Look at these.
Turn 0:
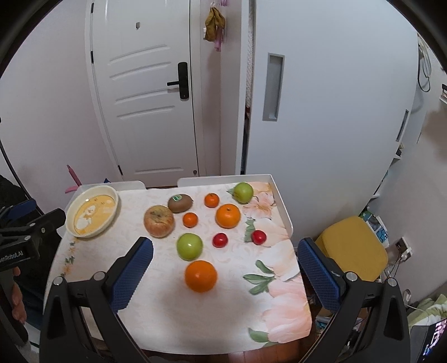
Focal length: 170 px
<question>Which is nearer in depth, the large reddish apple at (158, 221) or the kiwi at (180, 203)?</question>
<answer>The large reddish apple</answer>
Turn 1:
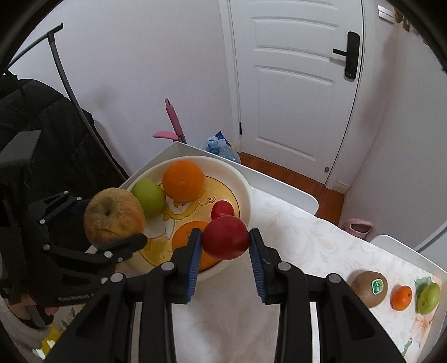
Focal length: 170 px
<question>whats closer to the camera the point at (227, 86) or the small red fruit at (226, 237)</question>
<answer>The small red fruit at (226, 237)</answer>
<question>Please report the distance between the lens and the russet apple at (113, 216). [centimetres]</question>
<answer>About 13.6 cm</answer>
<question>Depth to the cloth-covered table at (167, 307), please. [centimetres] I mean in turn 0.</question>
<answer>About 25.3 cm</answer>
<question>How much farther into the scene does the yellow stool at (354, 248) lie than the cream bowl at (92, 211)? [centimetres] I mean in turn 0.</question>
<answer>About 23.9 cm</answer>
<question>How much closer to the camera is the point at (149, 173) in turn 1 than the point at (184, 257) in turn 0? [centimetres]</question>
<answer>4.7 cm</answer>
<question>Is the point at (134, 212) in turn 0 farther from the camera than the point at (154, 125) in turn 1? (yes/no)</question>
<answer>No</answer>
